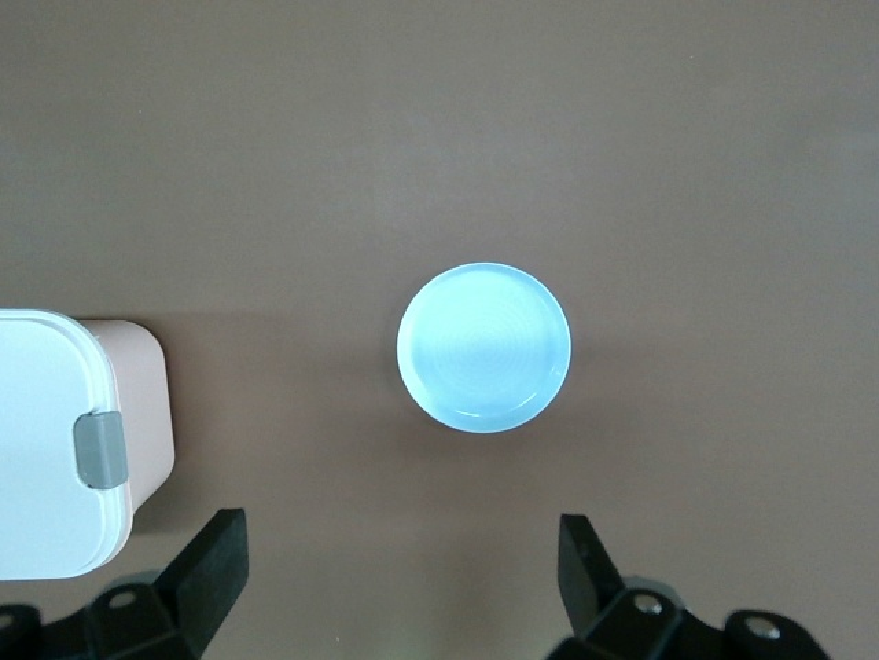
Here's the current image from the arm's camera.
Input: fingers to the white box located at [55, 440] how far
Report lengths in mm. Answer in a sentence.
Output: The gap between the jaw tips and the white box located at [55, 440] is about 416 mm.
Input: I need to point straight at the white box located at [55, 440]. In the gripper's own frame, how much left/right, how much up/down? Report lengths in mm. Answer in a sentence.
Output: The alignment correction needed for the white box located at [55, 440] in the gripper's own frame is 309 mm left and 62 mm down.
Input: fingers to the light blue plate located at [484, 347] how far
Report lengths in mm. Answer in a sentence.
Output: The gap between the jaw tips and the light blue plate located at [484, 347] is about 422 mm.
